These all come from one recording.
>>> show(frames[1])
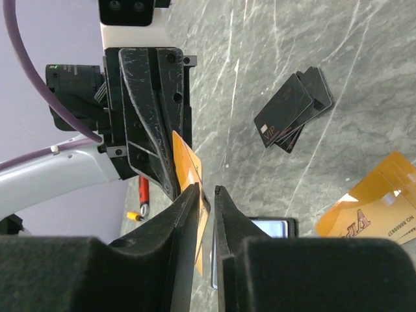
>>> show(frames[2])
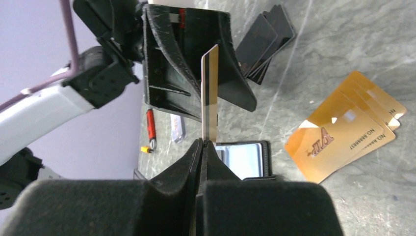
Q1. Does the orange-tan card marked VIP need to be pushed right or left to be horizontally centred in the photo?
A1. left

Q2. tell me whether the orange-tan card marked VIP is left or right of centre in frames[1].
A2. right

